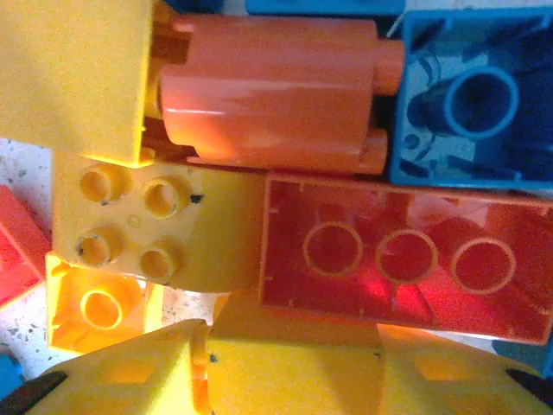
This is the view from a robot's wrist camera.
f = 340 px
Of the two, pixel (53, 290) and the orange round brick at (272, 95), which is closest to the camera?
the orange round brick at (272, 95)

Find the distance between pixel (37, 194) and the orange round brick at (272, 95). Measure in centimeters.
8.8 centimeters

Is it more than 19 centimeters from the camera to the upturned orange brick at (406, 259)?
nope

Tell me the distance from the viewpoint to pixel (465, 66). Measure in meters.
0.080 meters

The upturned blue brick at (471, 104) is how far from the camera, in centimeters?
7.5 centimeters

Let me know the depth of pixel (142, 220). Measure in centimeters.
8.2 centimeters

